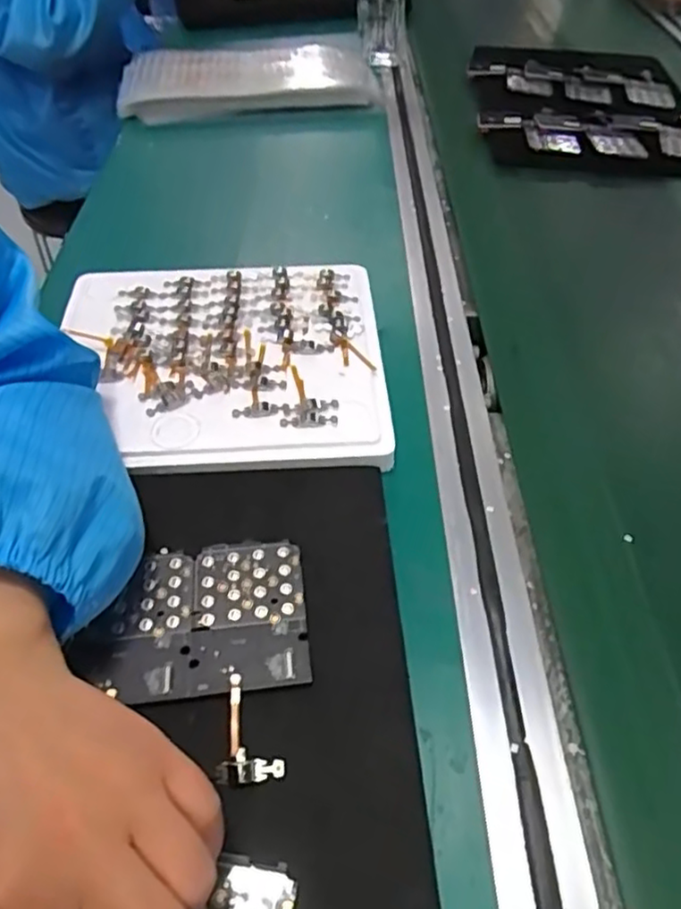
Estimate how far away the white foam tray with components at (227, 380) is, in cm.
45.9
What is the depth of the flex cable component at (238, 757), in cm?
28.9
